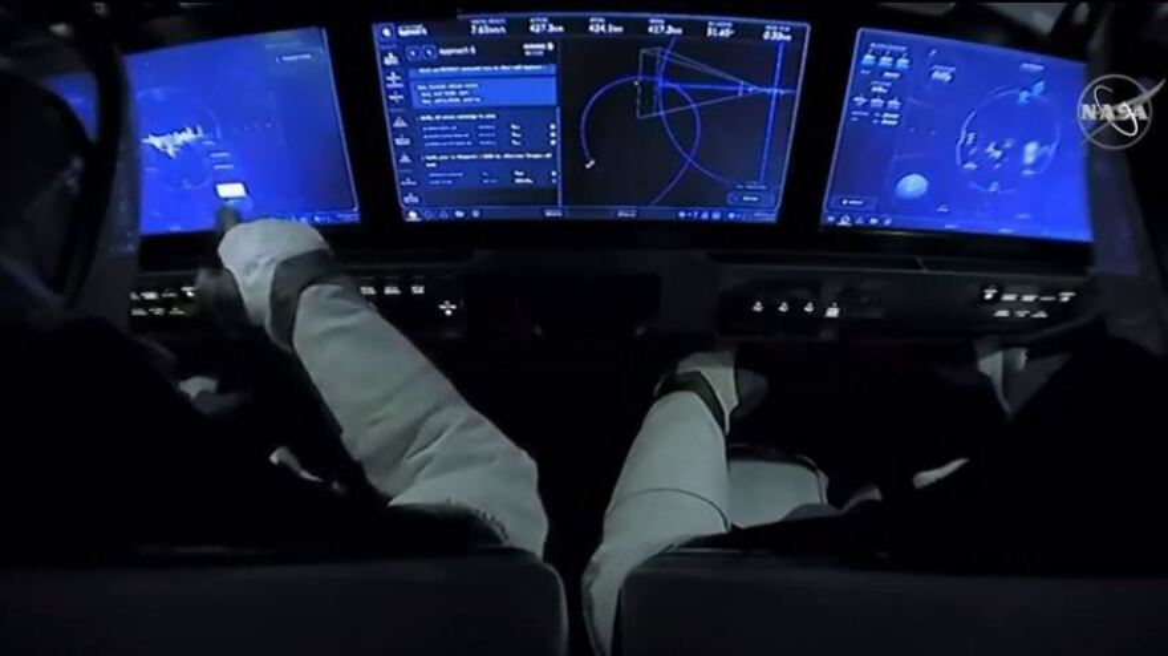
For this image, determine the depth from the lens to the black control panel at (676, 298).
Depth: 2611 millimeters.

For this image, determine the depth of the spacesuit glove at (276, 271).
Depth: 2401 millimeters.

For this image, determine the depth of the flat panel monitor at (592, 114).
Depth: 2533 millimeters.

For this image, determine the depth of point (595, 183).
Depth: 2579 millimeters.

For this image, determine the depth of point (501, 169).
Depth: 2569 millimeters.

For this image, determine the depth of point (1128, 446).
Depth: 1880 millimeters.

